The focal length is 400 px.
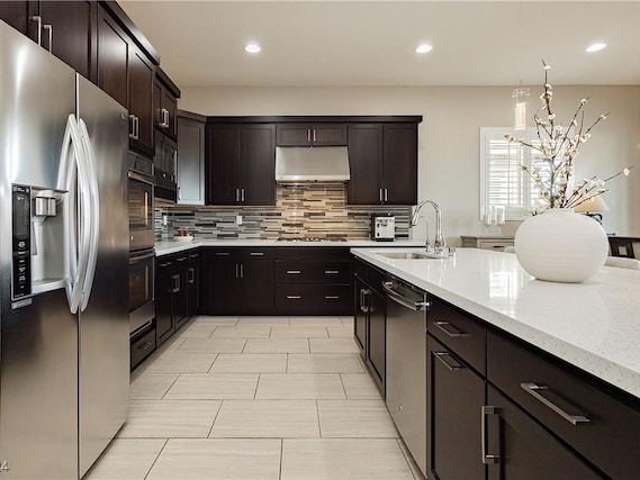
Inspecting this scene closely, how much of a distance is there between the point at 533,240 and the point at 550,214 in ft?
0.36

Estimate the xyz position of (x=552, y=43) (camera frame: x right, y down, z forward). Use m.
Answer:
(2.39, -2.03, 4.17)

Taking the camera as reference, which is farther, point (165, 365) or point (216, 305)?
point (216, 305)

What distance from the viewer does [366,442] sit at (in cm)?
200

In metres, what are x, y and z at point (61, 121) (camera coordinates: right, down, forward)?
(-0.93, -0.43, 1.39)

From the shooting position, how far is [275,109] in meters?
5.23

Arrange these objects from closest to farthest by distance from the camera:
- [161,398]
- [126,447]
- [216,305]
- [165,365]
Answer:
[126,447] < [161,398] < [165,365] < [216,305]

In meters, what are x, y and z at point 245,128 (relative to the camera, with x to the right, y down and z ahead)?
(-0.92, -1.38, 4.85)

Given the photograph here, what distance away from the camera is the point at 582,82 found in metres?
5.31

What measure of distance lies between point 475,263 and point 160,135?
2834mm

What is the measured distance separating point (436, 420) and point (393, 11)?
3.32 meters

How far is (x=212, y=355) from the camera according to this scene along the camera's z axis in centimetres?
330

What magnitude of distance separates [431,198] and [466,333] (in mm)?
4425

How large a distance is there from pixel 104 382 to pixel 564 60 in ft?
17.7

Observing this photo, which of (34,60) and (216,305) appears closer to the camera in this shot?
(34,60)

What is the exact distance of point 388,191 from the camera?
4947mm

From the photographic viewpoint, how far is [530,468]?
859 millimetres

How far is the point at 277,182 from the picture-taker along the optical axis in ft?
16.8

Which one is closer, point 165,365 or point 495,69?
point 165,365

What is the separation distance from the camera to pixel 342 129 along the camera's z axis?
16.1 feet

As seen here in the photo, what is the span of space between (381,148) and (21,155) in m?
4.17

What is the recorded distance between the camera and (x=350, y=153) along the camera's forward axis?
490 cm

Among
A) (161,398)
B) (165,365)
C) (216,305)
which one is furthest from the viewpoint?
(216,305)
